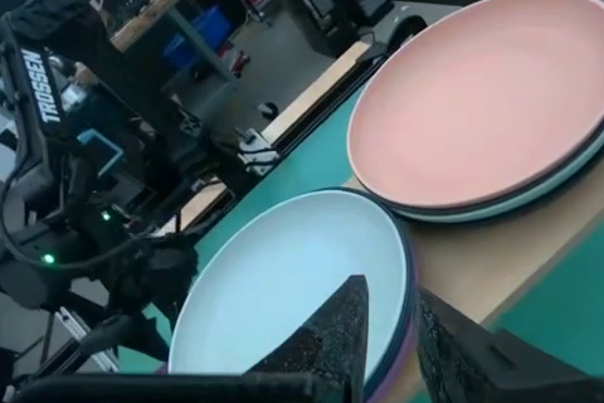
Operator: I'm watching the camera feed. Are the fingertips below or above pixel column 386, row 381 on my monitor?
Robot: above
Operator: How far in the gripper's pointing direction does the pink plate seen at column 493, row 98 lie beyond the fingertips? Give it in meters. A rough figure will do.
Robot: 0.20 meters
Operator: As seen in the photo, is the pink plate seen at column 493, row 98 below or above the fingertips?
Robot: above
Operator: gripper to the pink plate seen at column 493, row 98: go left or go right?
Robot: right
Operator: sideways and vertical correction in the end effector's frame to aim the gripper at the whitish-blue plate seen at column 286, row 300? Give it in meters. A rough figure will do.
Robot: left by 0.05 meters, down by 0.11 meters
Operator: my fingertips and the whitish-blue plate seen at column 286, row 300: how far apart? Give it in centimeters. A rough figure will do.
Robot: 20 centimeters
